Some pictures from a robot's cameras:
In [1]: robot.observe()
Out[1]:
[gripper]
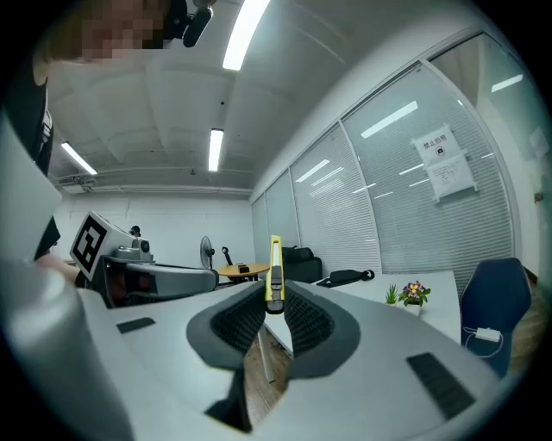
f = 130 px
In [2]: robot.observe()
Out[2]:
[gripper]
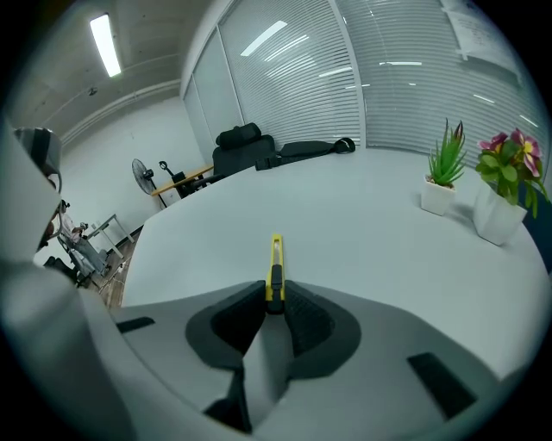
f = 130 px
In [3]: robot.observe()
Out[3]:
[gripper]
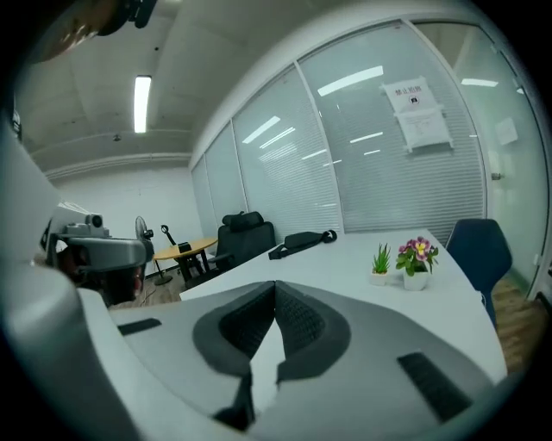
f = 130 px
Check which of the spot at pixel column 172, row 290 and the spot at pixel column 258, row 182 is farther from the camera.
The more distant is the spot at pixel column 172, row 290.

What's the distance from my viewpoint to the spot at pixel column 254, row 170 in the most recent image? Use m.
1.4 metres from the camera.

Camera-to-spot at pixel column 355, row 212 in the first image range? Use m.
That's 1.1 metres.

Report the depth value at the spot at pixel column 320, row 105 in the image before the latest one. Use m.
Roughly 0.6 metres.

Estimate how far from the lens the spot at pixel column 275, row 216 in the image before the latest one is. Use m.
About 0.2 metres.

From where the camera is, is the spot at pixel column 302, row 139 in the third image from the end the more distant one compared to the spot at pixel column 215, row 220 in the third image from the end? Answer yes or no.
no

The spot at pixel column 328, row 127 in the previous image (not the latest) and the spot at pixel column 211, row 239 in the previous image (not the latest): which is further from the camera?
The more distant is the spot at pixel column 328, row 127 in the previous image (not the latest).

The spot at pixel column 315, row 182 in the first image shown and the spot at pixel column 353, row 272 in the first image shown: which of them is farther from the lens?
The more distant is the spot at pixel column 315, row 182 in the first image shown.

